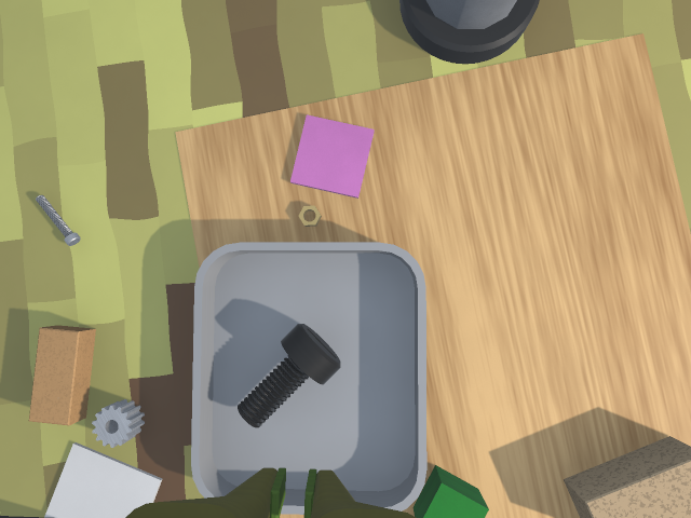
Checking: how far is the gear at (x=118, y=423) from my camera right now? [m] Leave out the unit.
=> 0.331
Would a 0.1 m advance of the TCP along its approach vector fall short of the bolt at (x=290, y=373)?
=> Yes
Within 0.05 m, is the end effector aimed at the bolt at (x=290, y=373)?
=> Yes
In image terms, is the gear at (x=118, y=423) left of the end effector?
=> Yes
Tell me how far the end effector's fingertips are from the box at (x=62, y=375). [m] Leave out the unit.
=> 0.262
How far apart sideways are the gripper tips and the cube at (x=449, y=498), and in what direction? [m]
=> right: 0.074
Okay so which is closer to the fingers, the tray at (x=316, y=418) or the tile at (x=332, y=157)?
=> tray
